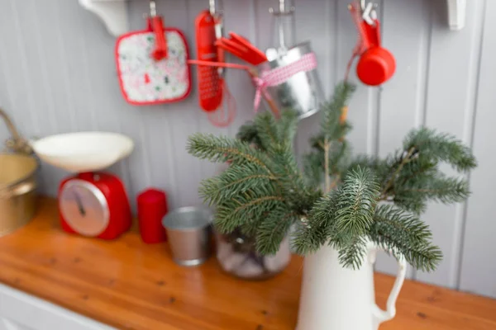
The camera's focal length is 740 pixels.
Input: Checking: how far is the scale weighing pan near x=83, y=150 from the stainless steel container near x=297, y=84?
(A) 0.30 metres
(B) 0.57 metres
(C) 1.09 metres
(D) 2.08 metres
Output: (B)
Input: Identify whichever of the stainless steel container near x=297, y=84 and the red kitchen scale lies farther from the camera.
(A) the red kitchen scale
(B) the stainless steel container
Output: (A)
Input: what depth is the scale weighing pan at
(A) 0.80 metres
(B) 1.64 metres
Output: (B)
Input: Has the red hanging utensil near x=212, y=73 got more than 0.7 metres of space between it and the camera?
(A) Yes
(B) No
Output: (A)
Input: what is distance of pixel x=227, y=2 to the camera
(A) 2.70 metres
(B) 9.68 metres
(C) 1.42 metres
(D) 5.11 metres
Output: (C)
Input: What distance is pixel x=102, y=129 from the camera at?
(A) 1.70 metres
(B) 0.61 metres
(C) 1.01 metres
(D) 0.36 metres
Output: (A)
